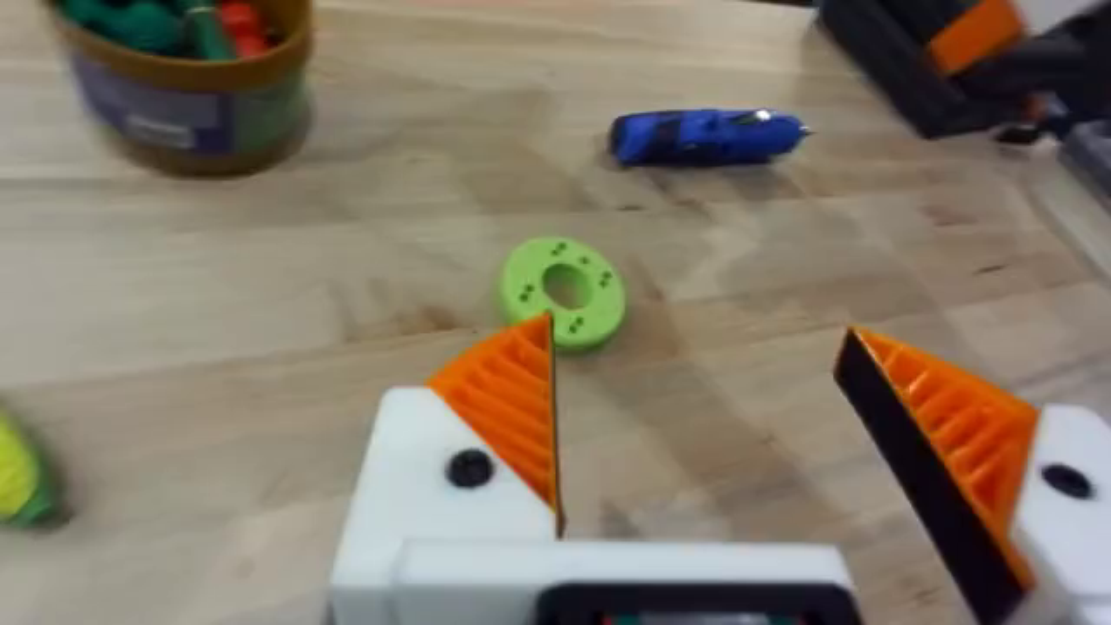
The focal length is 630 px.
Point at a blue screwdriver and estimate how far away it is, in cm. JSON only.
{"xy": [705, 134], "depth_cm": 55.4}
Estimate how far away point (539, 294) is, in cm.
42.2
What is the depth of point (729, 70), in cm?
69.6
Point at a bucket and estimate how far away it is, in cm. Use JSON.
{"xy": [183, 78], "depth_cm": 33.4}
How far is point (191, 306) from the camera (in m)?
0.362
